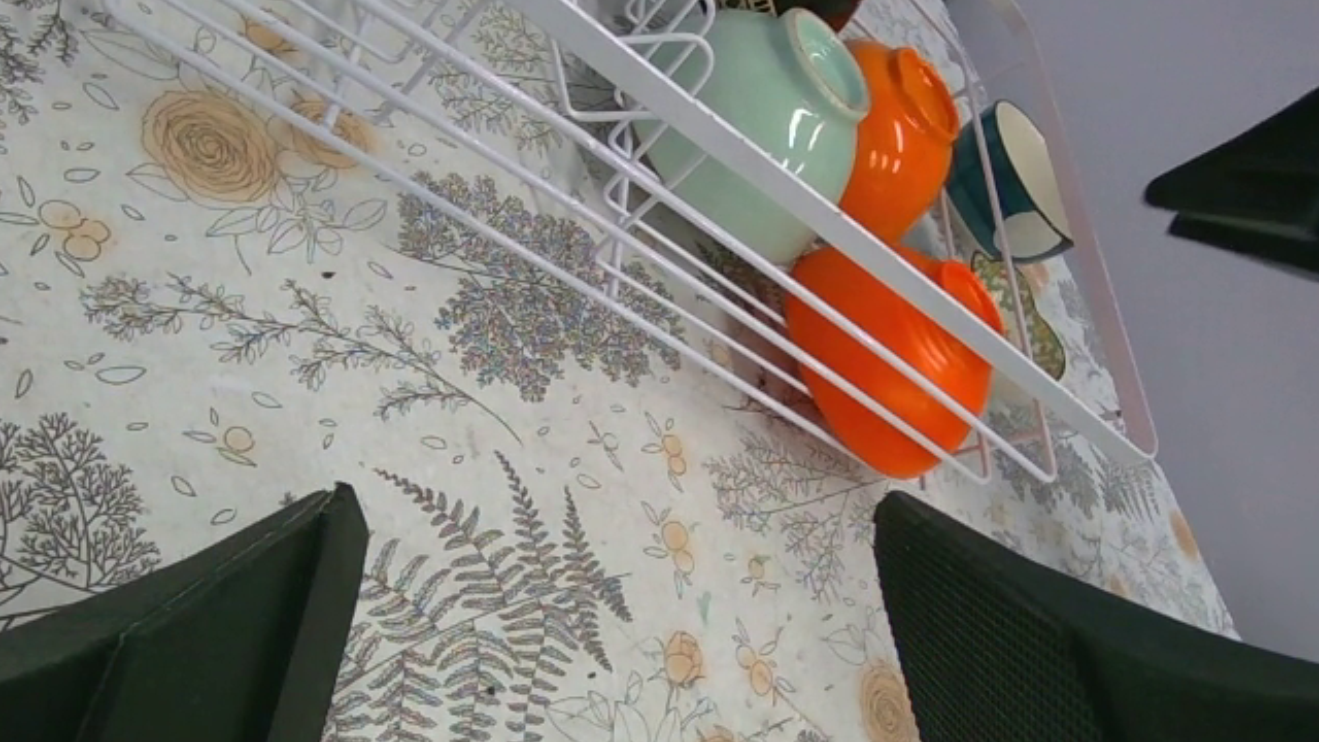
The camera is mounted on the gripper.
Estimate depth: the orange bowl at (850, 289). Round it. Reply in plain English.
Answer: The orange bowl at (850, 289) has a depth from the camera of 15 in.
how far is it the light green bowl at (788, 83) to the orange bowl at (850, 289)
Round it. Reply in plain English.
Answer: The actual distance between the light green bowl at (788, 83) and the orange bowl at (850, 289) is close to 3 in.
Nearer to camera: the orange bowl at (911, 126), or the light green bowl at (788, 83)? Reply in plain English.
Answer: Comparing the orange bowl at (911, 126) with the light green bowl at (788, 83), the nearer to the camera is the light green bowl.
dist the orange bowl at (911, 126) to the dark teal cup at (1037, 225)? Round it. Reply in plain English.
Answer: The 3D distance between the orange bowl at (911, 126) and the dark teal cup at (1037, 225) comes to 8 in.
